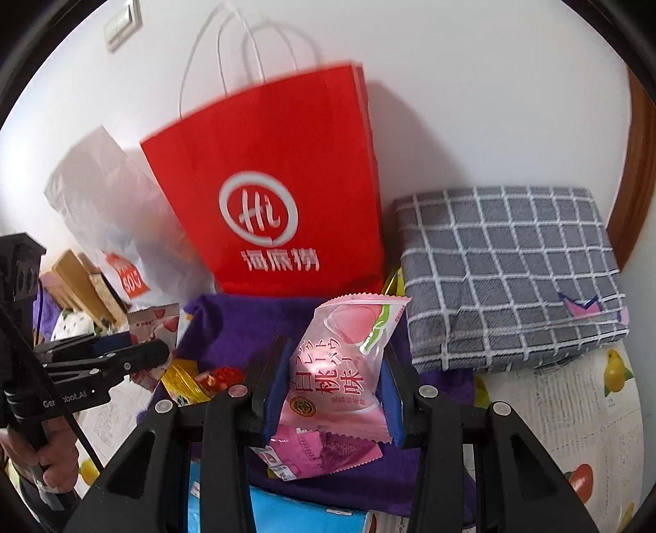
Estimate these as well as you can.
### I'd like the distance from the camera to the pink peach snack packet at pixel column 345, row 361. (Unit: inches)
3.8

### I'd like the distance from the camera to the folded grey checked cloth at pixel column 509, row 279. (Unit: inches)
9.2

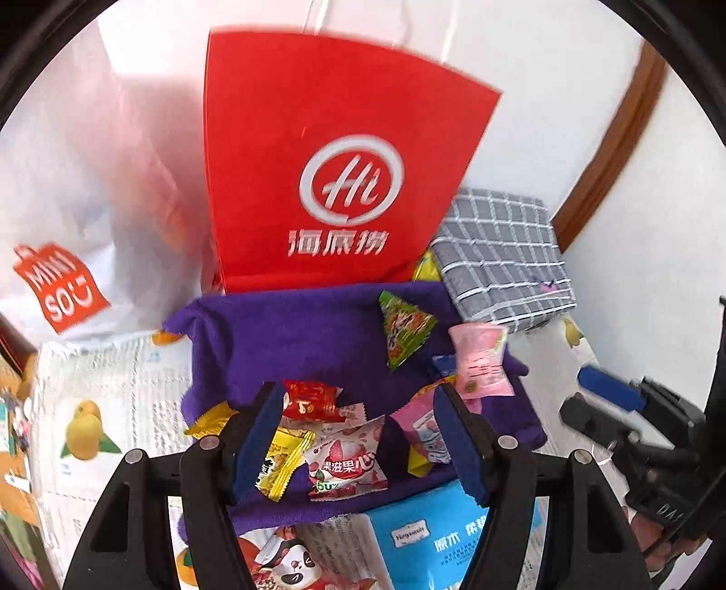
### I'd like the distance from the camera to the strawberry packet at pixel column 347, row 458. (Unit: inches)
7.6

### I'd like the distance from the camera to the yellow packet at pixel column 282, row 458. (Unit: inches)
7.2

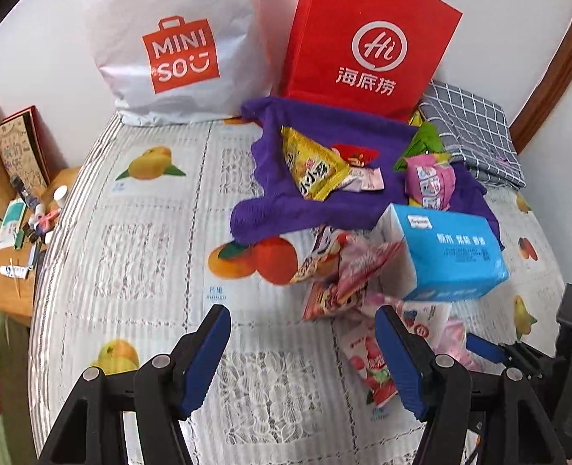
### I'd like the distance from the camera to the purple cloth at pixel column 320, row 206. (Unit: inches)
9.7

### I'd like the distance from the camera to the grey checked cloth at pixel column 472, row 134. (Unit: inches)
16.2

